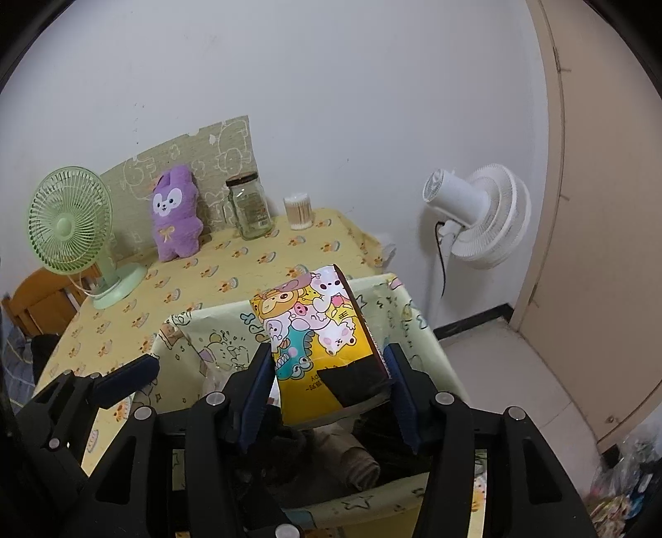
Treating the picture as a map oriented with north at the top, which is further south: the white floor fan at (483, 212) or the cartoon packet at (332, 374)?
the cartoon packet
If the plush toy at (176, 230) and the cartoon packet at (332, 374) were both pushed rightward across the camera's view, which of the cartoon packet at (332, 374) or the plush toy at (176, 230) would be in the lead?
the cartoon packet
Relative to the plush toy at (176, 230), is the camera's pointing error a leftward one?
no
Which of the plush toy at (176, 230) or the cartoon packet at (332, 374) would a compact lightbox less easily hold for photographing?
the plush toy
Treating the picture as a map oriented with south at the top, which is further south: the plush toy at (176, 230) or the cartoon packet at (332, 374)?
the plush toy
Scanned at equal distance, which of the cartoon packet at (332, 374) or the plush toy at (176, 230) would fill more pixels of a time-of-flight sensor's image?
the plush toy
